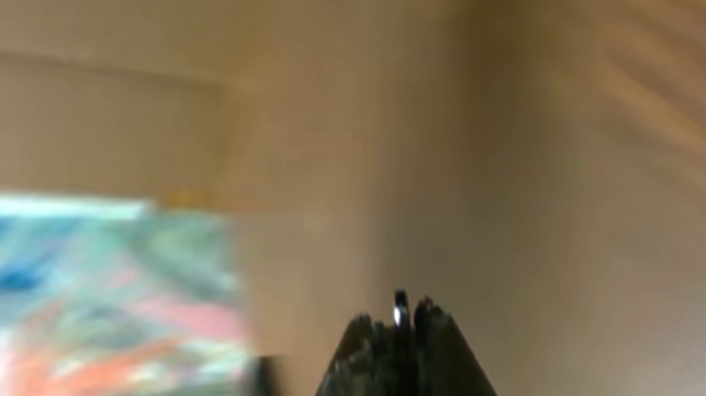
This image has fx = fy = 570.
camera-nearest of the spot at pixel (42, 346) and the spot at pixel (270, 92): The spot at pixel (270, 92).
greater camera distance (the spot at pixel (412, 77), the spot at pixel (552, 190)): The spot at pixel (412, 77).
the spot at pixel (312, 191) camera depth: 508 mm.
